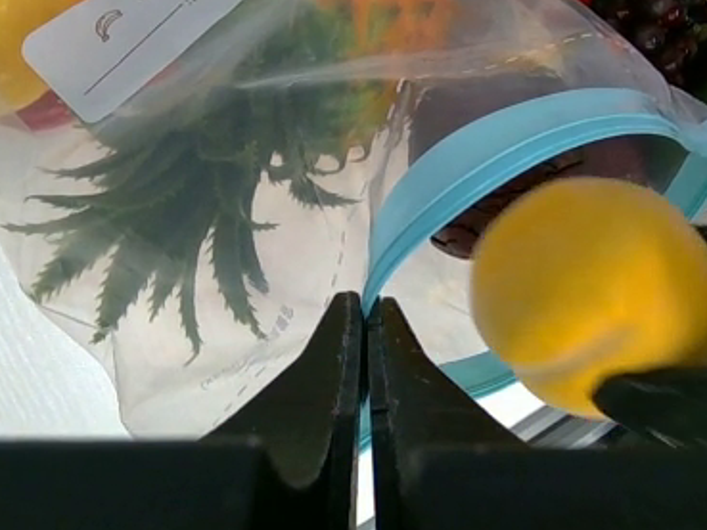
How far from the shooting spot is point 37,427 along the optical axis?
1.142 ft

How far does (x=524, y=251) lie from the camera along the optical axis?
0.181m

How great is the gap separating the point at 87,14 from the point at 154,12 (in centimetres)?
2.6

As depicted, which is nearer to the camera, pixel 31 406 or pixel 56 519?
pixel 56 519

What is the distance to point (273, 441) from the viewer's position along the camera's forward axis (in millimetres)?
79

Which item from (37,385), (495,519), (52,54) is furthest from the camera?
(37,385)

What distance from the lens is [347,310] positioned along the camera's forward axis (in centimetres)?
13.1

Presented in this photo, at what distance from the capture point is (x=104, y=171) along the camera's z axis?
0.268 m

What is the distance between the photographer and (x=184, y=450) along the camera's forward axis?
34 millimetres

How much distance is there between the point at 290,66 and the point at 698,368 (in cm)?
14.7

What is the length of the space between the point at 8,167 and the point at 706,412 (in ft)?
0.845

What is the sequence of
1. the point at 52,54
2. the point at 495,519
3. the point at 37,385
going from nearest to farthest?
the point at 495,519 < the point at 52,54 < the point at 37,385

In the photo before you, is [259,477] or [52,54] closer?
[259,477]

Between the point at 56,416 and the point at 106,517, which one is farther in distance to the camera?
the point at 56,416

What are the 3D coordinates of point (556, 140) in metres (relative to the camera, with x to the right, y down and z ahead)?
(0.042, -0.026, 0.151)

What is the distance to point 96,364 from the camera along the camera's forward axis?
0.354 meters

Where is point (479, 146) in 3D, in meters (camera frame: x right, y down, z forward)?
(0.027, -0.025, 0.155)

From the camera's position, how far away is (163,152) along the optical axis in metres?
0.255

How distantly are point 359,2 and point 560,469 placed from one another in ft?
0.704

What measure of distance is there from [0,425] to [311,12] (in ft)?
0.769

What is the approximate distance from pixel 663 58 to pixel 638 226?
284mm

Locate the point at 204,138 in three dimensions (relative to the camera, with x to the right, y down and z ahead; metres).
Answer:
(-0.050, -0.042, 0.250)

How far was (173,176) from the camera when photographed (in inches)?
10.16
